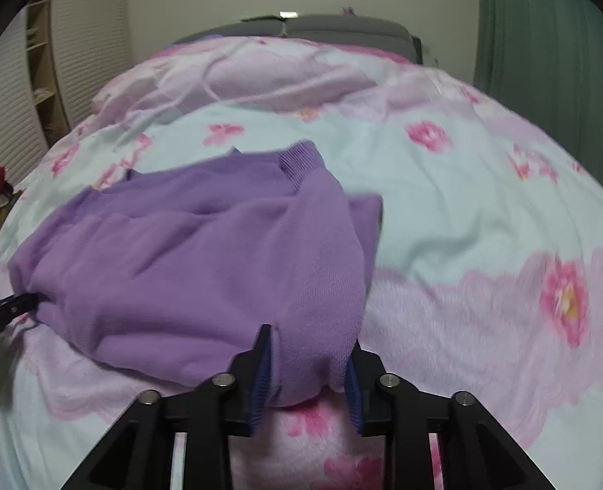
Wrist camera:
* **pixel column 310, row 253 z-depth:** 129 mm
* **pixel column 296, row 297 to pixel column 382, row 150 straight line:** 193 mm
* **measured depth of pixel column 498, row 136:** 299 mm
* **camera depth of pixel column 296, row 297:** 115 mm
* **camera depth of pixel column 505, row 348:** 117 mm
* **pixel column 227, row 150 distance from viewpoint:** 241 mm
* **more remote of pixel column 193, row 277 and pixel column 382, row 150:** pixel column 382, row 150
